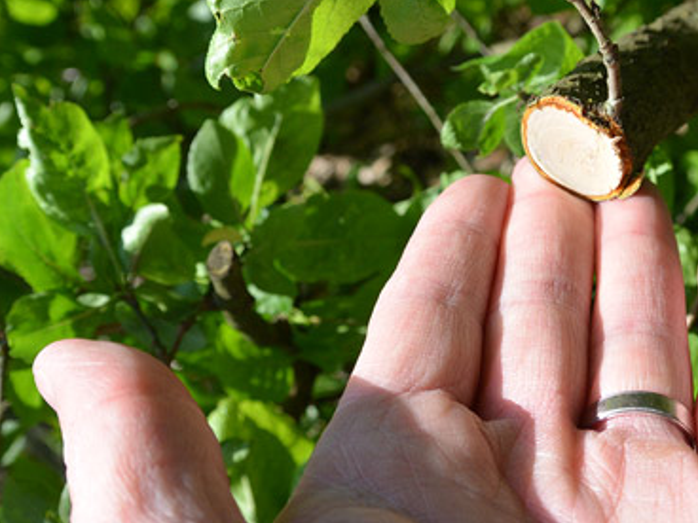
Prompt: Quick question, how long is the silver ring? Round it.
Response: 2 cm

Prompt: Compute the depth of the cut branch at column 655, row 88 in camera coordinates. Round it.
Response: 30 cm

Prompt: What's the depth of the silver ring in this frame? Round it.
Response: 28 cm

